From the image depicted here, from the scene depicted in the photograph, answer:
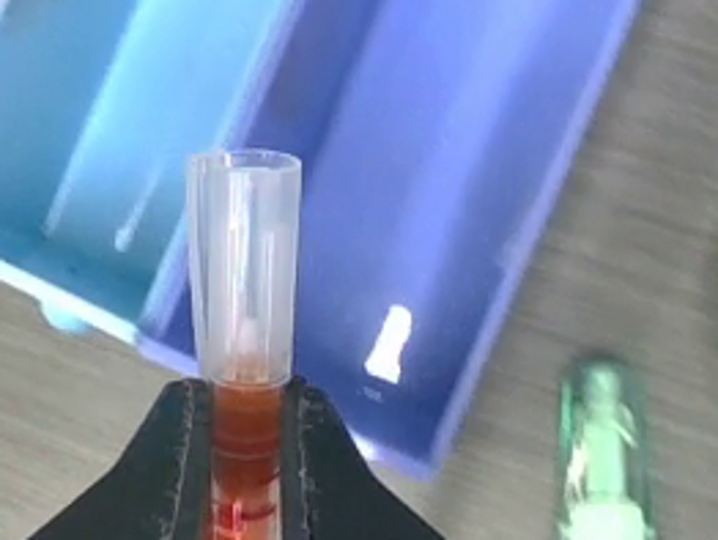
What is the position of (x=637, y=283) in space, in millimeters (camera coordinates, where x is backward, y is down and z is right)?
(-305, 4, 77)

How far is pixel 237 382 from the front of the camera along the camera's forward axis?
0.478 ft

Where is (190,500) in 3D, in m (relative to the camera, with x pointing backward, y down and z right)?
(-0.100, 0.022, -0.016)

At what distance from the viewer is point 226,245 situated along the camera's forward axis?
14.0cm

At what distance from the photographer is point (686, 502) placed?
298mm

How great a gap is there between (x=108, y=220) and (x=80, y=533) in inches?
9.78

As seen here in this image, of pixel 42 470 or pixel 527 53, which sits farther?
pixel 42 470

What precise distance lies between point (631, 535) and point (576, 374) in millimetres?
46

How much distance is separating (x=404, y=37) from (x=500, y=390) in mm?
107

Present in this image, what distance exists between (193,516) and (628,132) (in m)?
0.239

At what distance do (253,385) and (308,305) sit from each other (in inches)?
6.78

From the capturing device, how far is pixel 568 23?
312 millimetres

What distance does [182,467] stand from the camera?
10.9cm

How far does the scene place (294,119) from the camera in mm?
287

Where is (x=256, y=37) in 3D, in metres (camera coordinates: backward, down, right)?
(-0.328, -0.071, -0.032)

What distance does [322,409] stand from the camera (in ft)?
0.438

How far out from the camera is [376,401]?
300mm

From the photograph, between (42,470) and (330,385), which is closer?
(330,385)

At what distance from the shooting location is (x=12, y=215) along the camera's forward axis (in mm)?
311

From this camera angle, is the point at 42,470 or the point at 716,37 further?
the point at 42,470
